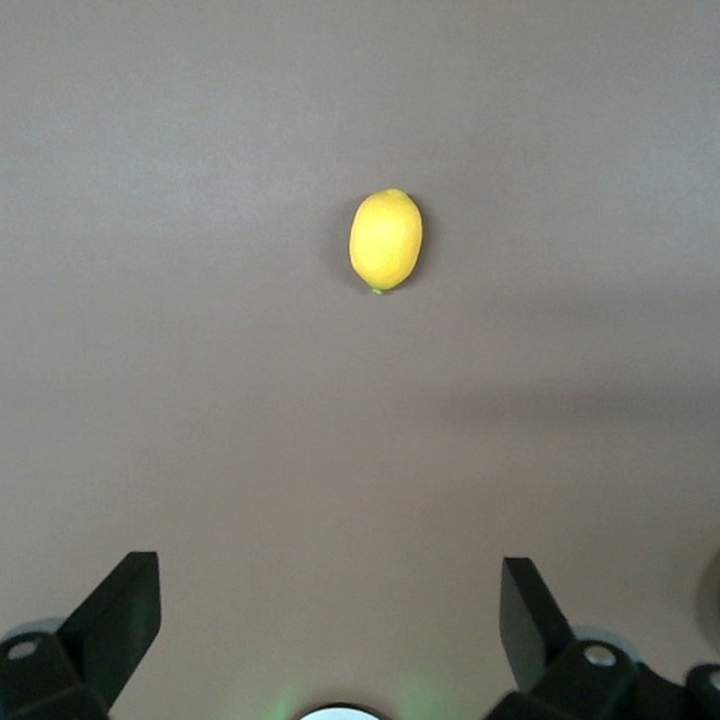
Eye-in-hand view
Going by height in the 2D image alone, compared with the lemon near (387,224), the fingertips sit lower.
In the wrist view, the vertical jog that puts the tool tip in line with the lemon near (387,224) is 0.153m up.
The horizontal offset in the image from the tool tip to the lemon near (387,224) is 0.027m to the right.
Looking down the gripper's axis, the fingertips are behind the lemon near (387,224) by 0.342m.
